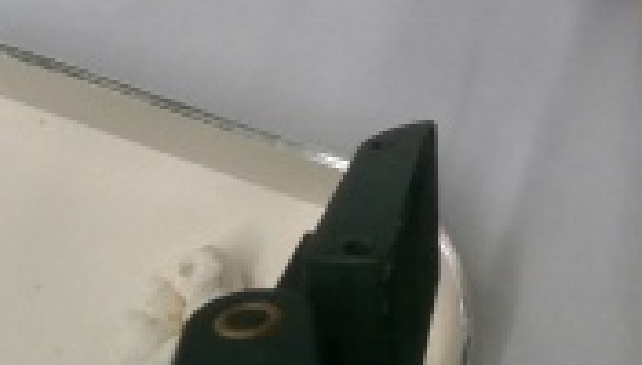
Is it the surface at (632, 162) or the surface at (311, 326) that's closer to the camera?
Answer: The surface at (311, 326)
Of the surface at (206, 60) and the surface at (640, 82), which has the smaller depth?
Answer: The surface at (640, 82)
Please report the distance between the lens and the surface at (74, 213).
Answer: About 0.175m
